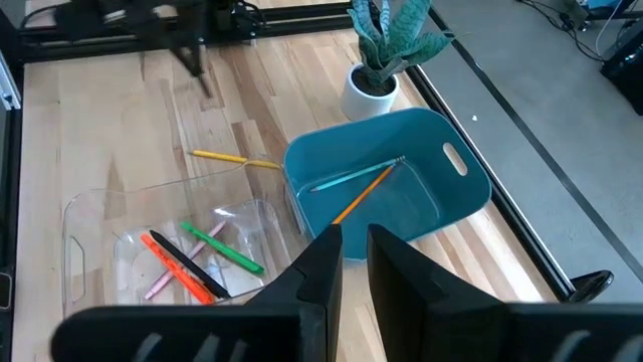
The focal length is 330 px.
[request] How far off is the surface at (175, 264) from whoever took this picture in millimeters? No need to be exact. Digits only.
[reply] 451
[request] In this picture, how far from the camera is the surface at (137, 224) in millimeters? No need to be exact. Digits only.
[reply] 472
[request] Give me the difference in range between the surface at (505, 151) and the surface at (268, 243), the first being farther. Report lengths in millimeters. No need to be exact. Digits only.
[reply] 1396
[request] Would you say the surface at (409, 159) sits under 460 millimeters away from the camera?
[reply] No
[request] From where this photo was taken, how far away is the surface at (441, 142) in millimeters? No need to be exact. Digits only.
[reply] 532
